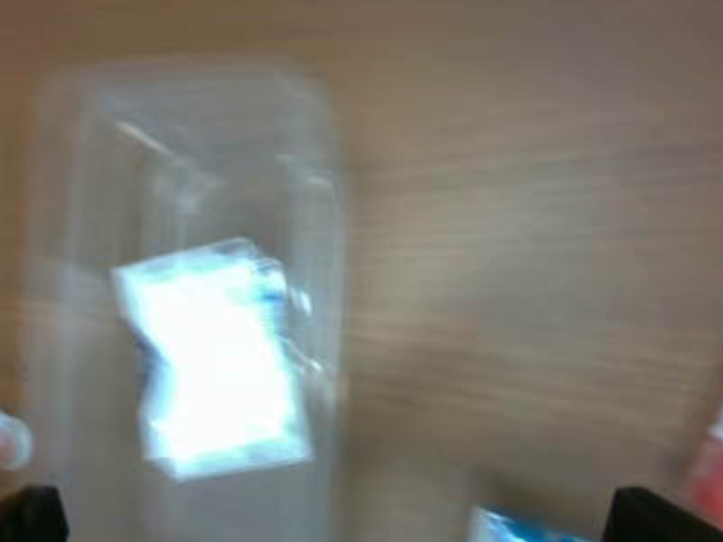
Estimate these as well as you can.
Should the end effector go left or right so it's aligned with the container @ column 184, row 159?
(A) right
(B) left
(B)
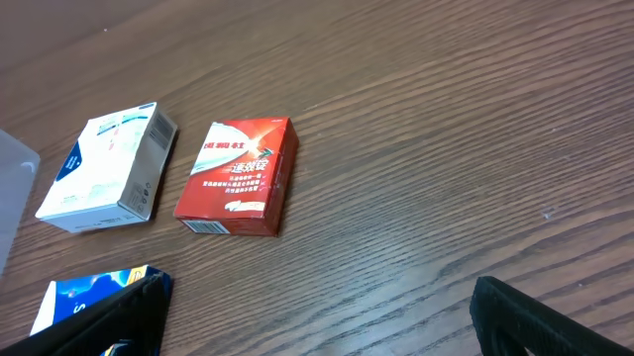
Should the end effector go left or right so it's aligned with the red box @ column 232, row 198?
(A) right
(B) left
(B)
